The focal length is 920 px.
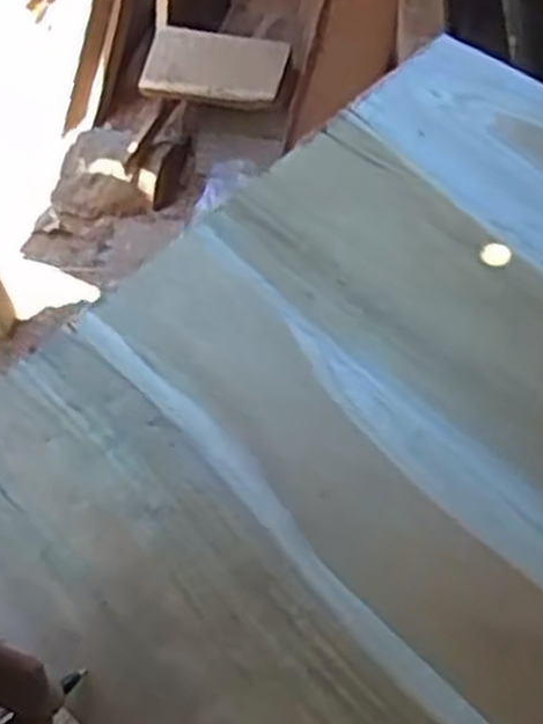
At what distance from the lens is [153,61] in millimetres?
1645

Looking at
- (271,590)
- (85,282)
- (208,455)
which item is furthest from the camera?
(85,282)

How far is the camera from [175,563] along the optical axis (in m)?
0.464

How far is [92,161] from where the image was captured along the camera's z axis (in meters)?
1.710

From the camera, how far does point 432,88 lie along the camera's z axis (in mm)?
648

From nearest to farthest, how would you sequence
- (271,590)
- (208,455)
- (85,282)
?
(271,590)
(208,455)
(85,282)

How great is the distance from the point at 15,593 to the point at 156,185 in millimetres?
1252

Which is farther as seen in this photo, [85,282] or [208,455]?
[85,282]

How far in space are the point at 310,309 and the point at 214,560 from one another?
16.9cm

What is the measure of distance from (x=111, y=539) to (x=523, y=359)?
24.4 cm

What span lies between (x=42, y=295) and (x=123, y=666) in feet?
3.999

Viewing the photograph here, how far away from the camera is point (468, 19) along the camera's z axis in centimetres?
169.8

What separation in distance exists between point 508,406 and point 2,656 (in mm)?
283

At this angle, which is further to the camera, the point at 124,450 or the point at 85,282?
the point at 85,282

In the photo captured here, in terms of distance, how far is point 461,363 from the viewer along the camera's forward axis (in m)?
0.510

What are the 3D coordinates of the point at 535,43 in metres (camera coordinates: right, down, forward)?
(0.384, -0.455, 1.368)

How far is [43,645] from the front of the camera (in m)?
0.439

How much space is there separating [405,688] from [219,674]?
8.9 centimetres

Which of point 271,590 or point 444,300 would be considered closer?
point 271,590

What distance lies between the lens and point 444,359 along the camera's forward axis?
513mm

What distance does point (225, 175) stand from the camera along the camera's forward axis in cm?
159.8

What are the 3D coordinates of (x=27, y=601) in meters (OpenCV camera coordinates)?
(-0.121, 0.120, 0.455)

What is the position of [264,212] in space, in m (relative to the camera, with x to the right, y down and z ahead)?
(-0.003, -0.093, 0.606)
